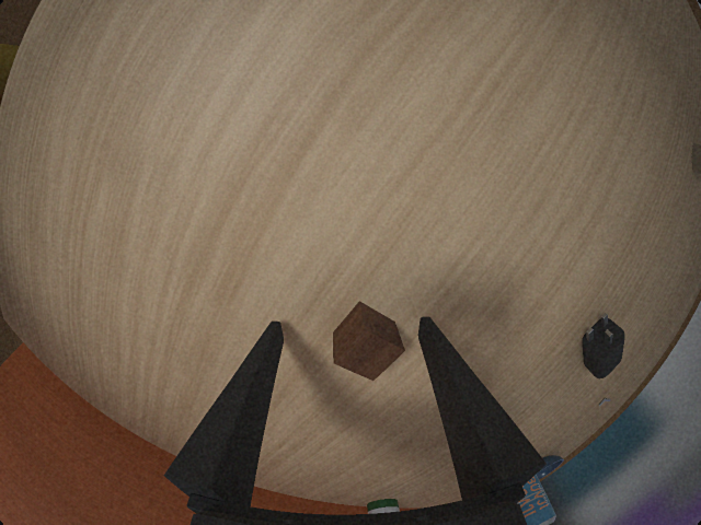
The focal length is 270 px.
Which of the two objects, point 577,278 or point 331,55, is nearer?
point 331,55

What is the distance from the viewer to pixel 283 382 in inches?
6.92

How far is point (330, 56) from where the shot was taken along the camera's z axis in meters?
0.101

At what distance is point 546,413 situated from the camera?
0.243 m

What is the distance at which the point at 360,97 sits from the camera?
0.364 feet

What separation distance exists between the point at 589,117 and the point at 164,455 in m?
0.632

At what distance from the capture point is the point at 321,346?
0.539 ft

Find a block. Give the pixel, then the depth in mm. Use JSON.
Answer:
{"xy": [366, 342], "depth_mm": 131}

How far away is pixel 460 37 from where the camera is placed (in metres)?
0.098

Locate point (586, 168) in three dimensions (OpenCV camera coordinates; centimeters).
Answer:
(16.2, -6.4, 12.8)

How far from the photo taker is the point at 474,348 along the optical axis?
6.94 inches

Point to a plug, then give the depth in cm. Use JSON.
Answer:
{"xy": [602, 347], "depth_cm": 16.4}

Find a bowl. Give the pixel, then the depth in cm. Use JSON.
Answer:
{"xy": [549, 462], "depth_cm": 29.7}

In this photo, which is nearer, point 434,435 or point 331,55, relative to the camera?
point 331,55

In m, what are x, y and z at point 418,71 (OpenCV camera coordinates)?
(0.033, -0.093, 0.106)

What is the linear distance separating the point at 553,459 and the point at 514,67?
577 mm

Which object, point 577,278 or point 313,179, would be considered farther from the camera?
point 577,278

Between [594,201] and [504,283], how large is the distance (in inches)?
3.89

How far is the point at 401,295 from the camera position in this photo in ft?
0.504

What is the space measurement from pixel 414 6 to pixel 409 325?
184 mm
